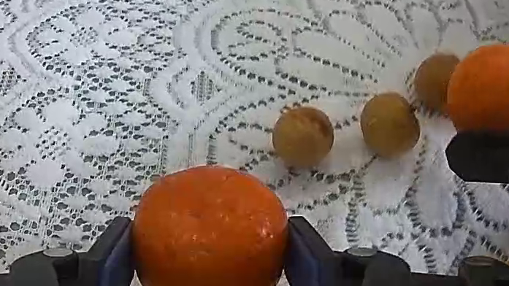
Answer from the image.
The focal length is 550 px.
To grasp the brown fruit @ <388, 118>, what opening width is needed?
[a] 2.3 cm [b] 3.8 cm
[a]
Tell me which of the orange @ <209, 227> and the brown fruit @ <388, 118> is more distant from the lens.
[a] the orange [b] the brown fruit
[b]
